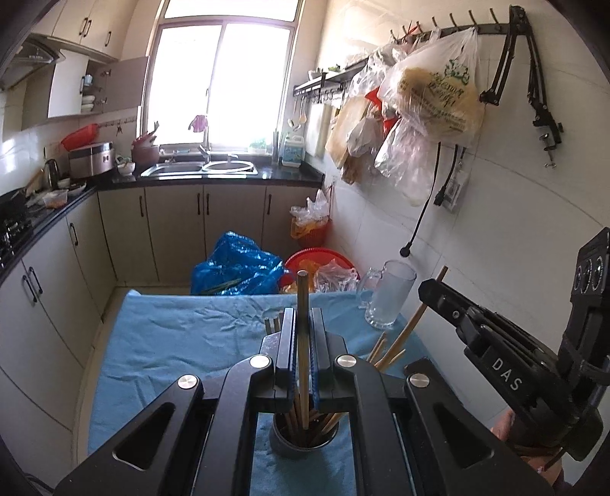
### distance from camera to the dark cup? In centimetres, please.
About 22 cm.

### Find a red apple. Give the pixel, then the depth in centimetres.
I'd need a view that shows the red apple, and this one doesn't.

### So is the surface at (x=139, y=393) further from the camera than 55 cm, would you say?
No.

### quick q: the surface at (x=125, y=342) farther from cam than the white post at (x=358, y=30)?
This photo doesn't show any white post.

### Do you have the wooden chopstick in sight?
Yes.

### Find the distance between the blue cloth at (x=172, y=343) and the camera. In centimetres, please.
About 39 cm.

